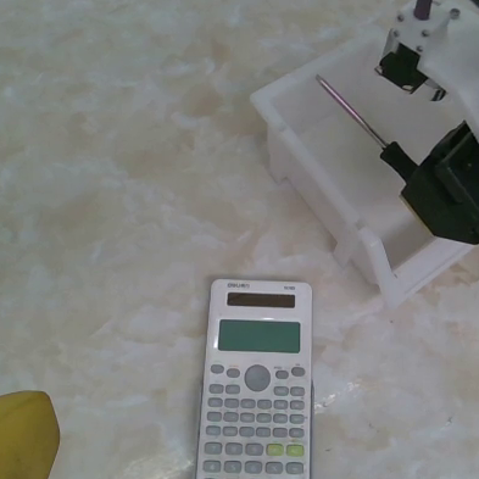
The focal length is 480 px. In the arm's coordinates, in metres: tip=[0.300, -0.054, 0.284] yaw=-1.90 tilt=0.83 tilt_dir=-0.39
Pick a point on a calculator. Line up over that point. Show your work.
Calculator: at (254, 455)
Going straight down, the gripper lands at: (267, 429)
Gap right in the image ≈ -0.009 m
Gap up in the image ≈ -0.018 m
Image right, in the arm's axes = (cos(yaw), sin(yaw)) = (cos(-1.90), sin(-1.90)) = (-0.323, -0.946)
Image up, in the arm's axes = (-sin(yaw), cos(yaw)) = (0.946, -0.323)
Move = gap right · image right + gap up · image up = -0.009 · (-0.323, -0.946) + (-0.018) · (0.946, -0.323) = (-0.014, 0.014) m
Target = tip + move = (0.300, -0.054) + (-0.014, 0.014) = (0.286, -0.040) m
Distance to move = √((-0.014)² + 0.014²) = 0.01980 m
Lined up to begin with (within 0.02 m)? 0.01980 < 0.02, so yes
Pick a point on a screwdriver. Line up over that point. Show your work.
Screwdriver: at (394, 156)
Going straight down, the gripper lands at: (267, 429)
Gap right in the image ≈ 0.072 m
Gap up in the image ≈ 0.160 m
Image right, in the arm's axes = (cos(yaw), sin(yaw)) = (cos(-1.90), sin(-1.90)) = (-0.323, -0.946)
Image up, in the arm's axes = (-sin(yaw), cos(yaw)) = (0.946, -0.323)
Move = gap right · image right + gap up · image up = 0.072 · (-0.323, -0.946) + 0.160 · (0.946, -0.323) = (0.128, -0.120) m
Target = tip + move = (0.300, -0.054) + (0.128, -0.120) = (0.428, -0.174) m
Distance to move = √(0.128² + (-0.120)²) = 0.175 m
Lined up to begin with (within 0.02 m)? 0.175 ≥ 0.02, so no
